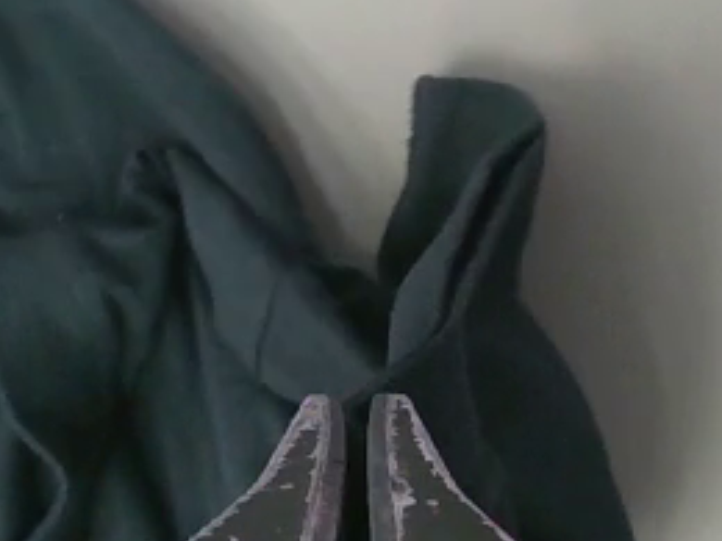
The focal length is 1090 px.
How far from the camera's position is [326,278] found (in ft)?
0.79

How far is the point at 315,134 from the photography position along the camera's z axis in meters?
0.26

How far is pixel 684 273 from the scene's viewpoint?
8.71 inches

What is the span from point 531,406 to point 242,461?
0.246ft

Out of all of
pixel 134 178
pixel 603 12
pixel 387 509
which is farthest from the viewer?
pixel 134 178

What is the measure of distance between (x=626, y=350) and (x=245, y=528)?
148 mm

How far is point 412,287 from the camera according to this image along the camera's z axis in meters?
0.21

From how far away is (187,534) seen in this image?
0.27 metres

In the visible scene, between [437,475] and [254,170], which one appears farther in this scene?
[254,170]

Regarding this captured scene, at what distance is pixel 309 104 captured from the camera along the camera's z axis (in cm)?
26.1

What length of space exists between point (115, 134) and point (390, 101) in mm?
75

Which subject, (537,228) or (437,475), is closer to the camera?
(437,475)

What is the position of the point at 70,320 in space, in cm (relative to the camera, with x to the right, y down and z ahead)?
(-6.6, 1.1, 25.0)

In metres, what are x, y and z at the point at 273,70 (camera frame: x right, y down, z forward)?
(-0.021, -0.048, 0.265)

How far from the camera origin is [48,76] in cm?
29.1

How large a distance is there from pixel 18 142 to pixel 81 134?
0.90 inches

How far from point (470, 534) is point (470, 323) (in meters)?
0.12

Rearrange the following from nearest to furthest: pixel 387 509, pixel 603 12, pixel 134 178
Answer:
pixel 387 509 → pixel 603 12 → pixel 134 178

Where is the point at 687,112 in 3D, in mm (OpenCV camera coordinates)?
(66, -32, 217)

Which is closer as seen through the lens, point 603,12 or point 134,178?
point 603,12

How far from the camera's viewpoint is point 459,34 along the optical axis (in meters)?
0.24

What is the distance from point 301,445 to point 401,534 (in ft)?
0.10

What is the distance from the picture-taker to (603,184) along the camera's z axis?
22.7cm
